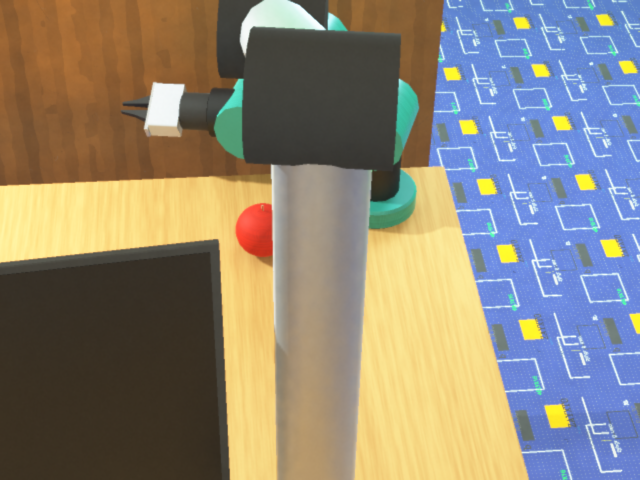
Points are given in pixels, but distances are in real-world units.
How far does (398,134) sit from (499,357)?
1223 mm

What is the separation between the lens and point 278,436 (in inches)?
47.98

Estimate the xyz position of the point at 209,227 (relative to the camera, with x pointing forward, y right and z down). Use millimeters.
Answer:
(1994, -172, -19)

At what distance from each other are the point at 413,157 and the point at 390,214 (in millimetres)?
359

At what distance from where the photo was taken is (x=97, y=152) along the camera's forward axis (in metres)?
2.24

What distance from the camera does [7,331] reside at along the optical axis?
1200mm

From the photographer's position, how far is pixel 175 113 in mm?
2026

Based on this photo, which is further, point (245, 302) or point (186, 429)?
point (245, 302)

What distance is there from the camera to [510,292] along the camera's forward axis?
3148 mm

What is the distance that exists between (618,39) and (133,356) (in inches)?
121.56

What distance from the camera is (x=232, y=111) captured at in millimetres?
1971

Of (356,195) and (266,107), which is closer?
(266,107)

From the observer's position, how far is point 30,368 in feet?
4.06

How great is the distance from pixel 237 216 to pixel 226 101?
0.18 metres

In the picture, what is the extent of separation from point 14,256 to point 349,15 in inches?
26.29

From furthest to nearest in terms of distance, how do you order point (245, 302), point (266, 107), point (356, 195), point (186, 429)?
1. point (245, 302)
2. point (186, 429)
3. point (356, 195)
4. point (266, 107)

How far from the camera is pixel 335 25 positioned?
1.89m

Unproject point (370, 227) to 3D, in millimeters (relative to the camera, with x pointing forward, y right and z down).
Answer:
(1992, 79, -19)

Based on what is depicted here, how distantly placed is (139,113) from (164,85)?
0.06 m

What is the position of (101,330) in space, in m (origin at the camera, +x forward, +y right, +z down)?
(1.222, -0.209, 0.086)

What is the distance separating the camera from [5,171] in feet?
7.38

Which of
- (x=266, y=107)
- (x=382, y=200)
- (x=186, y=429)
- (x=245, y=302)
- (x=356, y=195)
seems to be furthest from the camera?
(x=382, y=200)
